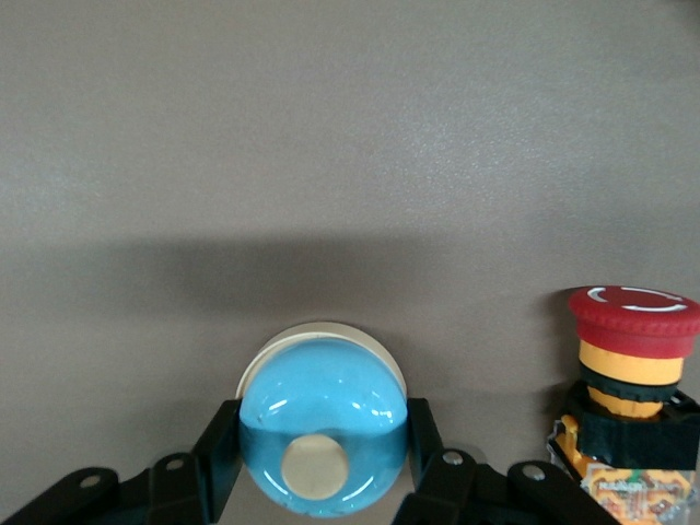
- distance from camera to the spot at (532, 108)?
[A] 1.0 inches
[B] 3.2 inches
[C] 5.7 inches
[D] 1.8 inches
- [C]
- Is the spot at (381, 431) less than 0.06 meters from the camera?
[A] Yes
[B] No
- [B]
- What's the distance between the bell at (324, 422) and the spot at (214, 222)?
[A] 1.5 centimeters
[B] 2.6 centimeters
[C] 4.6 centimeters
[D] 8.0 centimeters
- [D]
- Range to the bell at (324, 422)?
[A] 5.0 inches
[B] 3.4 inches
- [A]
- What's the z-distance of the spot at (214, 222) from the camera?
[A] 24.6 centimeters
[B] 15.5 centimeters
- [B]
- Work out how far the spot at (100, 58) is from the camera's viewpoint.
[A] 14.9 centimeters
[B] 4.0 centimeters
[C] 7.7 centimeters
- [A]
